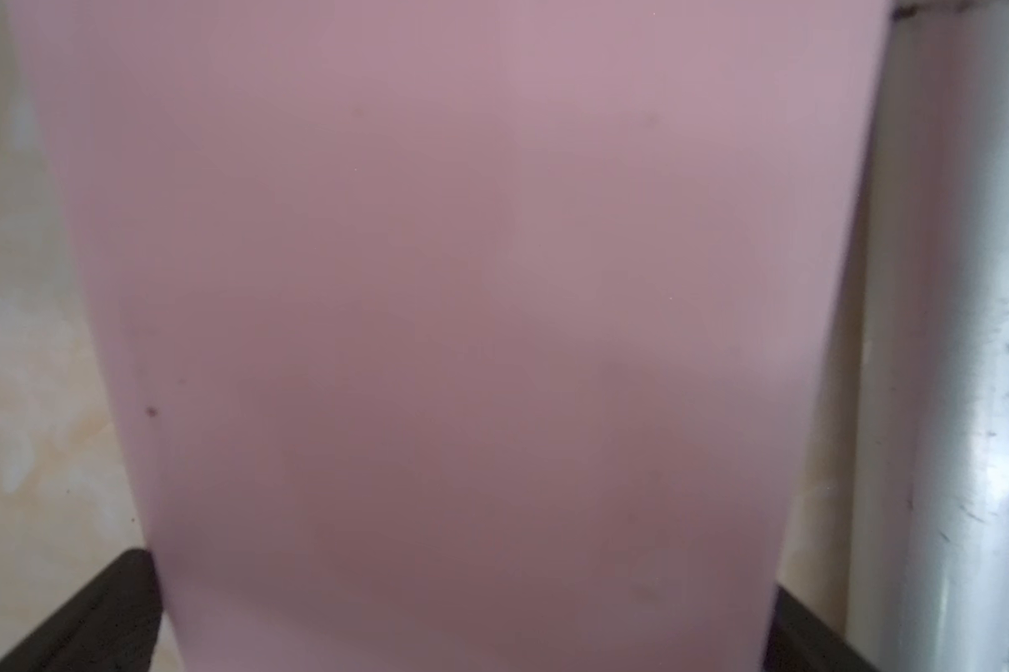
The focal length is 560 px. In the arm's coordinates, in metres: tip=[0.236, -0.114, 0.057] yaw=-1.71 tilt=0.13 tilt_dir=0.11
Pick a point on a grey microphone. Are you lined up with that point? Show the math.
Grey microphone: at (992, 296)
Where the gripper would land: (440, 405)
Gap right in the picture ≈ 0.095 m
Gap up in the picture ≈ 0.042 m
Picture right, in the arm's axes = (cos(yaw), sin(yaw)) = (cos(-1.71), sin(-1.71)) = (-0.139, -0.990)
Picture up, in the arm's axes = (-sin(yaw), cos(yaw)) = (0.990, -0.139)
Move = gap right * picture right + gap up * picture up = 0.095 * (-0.139, -0.990) + 0.042 * (0.990, -0.139) = (0.028, -0.100) m
New position = tip + move = (0.236, -0.114) + (0.028, -0.100) = (0.264, -0.214) m
Distance to move = sqrt(0.028^2 + (-0.100)^2) = 0.104 m
Lined up (within 0.02 m)? 0.104 >= 0.02, so no
